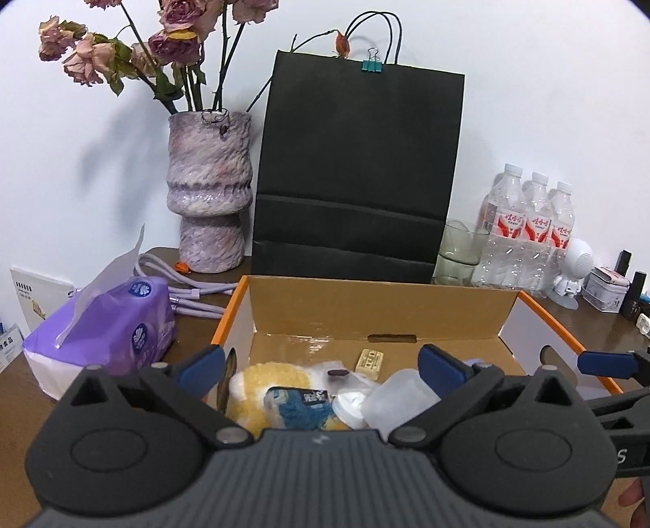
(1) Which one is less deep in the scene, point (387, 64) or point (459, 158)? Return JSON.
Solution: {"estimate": "point (387, 64)"}
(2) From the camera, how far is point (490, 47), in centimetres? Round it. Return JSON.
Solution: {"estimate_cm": 36}
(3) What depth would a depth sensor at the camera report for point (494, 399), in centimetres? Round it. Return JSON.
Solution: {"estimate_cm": 8}
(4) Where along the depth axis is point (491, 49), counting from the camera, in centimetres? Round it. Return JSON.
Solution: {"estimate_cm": 36}
